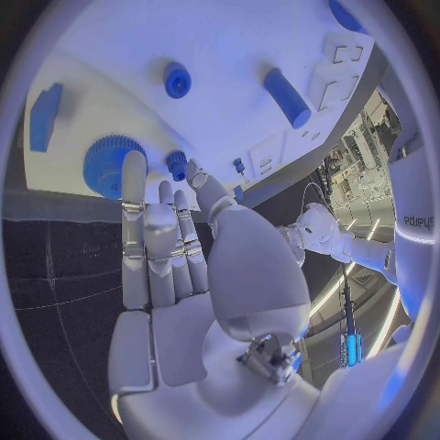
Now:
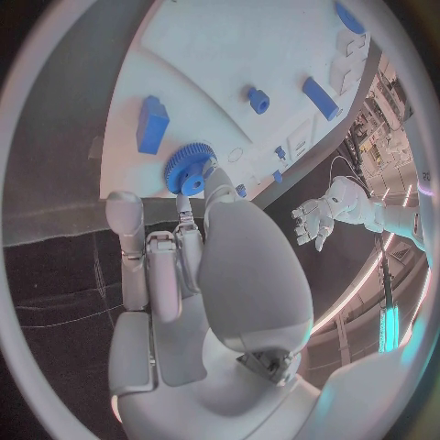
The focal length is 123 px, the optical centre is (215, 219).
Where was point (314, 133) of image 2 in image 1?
[284, 153]
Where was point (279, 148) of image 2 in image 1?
[237, 160]
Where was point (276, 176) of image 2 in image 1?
[237, 192]
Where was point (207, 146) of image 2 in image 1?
[129, 142]
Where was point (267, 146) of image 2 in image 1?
[220, 155]
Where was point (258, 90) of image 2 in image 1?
[181, 66]
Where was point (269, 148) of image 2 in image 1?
[226, 159]
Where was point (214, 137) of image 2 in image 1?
[137, 131]
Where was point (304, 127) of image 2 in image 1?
[270, 142]
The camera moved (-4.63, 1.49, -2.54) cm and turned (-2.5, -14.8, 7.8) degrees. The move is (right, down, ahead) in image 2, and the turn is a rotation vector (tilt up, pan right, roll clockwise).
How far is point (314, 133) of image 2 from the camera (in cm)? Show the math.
In image 1: (284, 153)
Lens distortion: too large to triangulate
Depth: about 18.7 cm
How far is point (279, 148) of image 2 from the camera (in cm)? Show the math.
In image 1: (237, 160)
Lens distortion: too large to triangulate
Depth: about 18.6 cm
